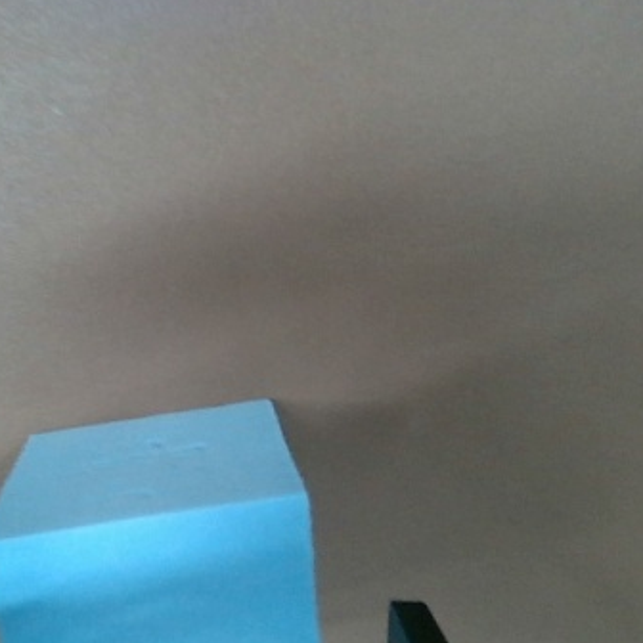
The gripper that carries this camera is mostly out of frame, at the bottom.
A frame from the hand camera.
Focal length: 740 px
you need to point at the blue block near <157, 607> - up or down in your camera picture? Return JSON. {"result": "up"}
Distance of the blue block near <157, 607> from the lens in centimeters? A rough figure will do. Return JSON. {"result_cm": 13}
